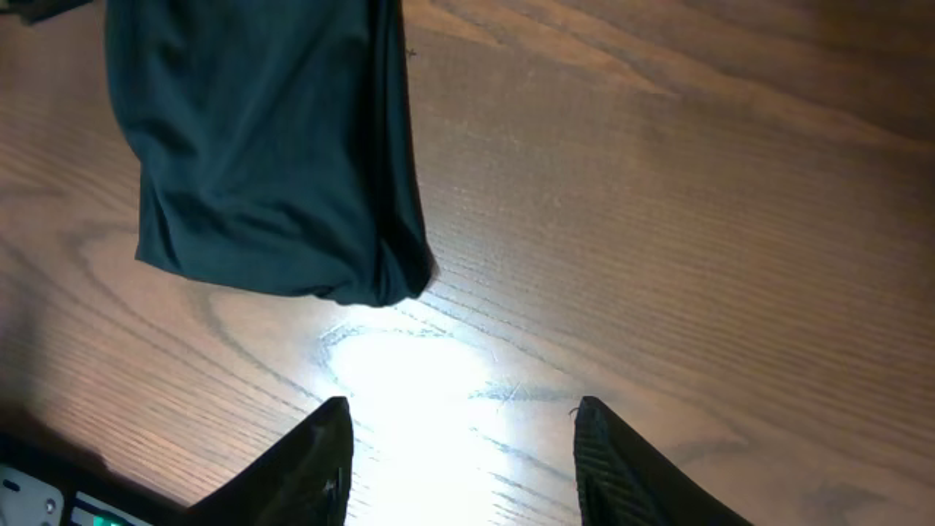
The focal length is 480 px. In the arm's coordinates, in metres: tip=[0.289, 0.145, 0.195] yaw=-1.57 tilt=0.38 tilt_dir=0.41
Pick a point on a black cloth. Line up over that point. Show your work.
Black cloth: pixel (257, 85)
Spot straight below the gripper: (517, 291)
Offset right in the image ≈ -0.172 m
Offset up in the image ≈ 0.133 m
Image right, in the arm's axes = (cos(yaw), sin(yaw)) = (cos(-1.57), sin(-1.57)) = (0.001, -1.000)
Image up, in the arm's axes = (-sin(yaw), cos(yaw)) = (1.000, 0.001)
Move = offset right · image right + offset up · image up = -0.172 · (0.001, -1.000) + 0.133 · (1.000, 0.001) = (0.133, 0.172) m
New position = tip + move = (0.289, 0.145) + (0.133, 0.172) = (0.422, 0.317) m
Distance to move = √(0.133² + 0.172²) = 0.217 m
Lined up before the move (within 0.02 m)? 0.217 ≥ 0.02, so no
